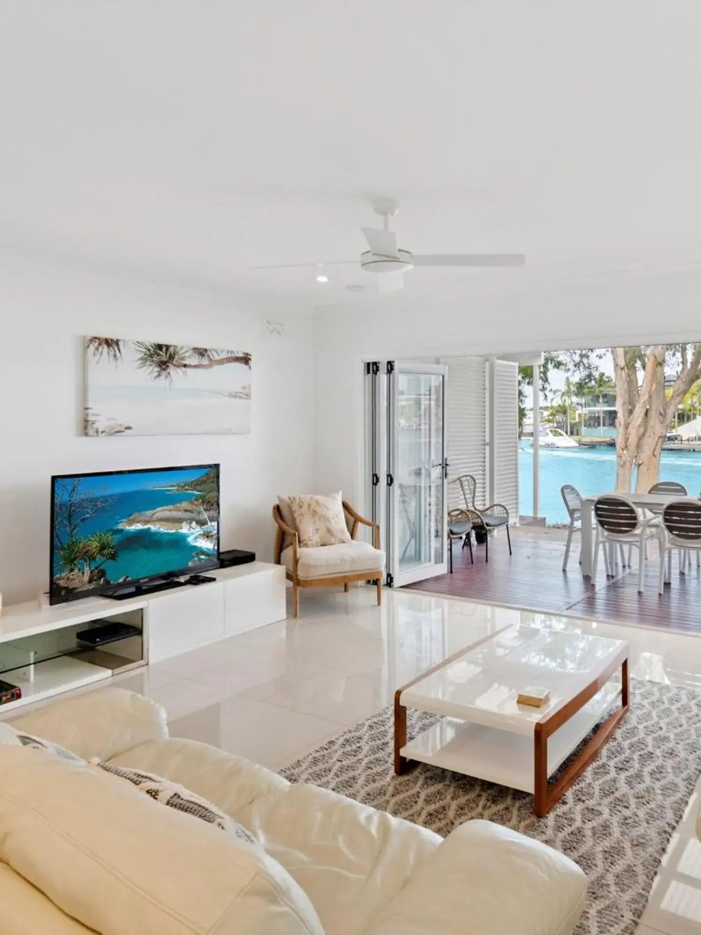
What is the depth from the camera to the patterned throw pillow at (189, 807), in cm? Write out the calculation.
Edges: (97, 762), (258, 842)
Physical size across the line of sight ≈ 33.0 cm
Apparent size = sqrt((258 - 97)^2 + (842 - 762)^2) = 180 px
Focal length ≈ 710 px
Distance = focal length * physical size / apparent size = 710 * 33.0 / 180 = 130.2 cm
